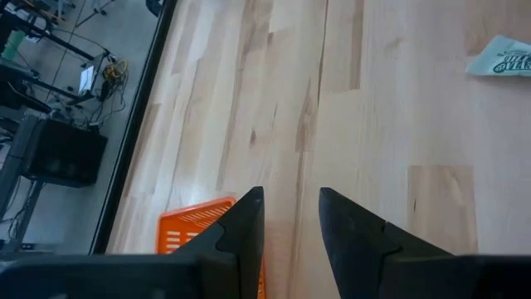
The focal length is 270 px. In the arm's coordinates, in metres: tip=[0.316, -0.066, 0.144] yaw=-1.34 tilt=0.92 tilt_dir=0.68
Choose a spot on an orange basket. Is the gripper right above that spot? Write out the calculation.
Orange basket: at (183, 223)
Spot straight below the gripper: (367, 239)
Offset right in the image ≈ -0.190 m
Offset up in the image ≈ 0.029 m
Image right, in the arm's axes = (cos(yaw), sin(yaw)) = (cos(-1.34), sin(-1.34)) = (0.229, -0.973)
Image up, in the arm's axes = (-sin(yaw), cos(yaw)) = (0.973, 0.229)
Move = offset right × image right + offset up × image up = -0.190 × (0.229, -0.973) + 0.029 × (0.973, 0.229) = (-0.015, 0.192) m
Target = tip + move = (0.316, -0.066) + (-0.015, 0.192) = (0.301, 0.126) m
Distance to move = √((-0.015)² + 0.192²) = 0.193 m
Lined up (within 0.02 m)? 0.193 ≥ 0.02, so no
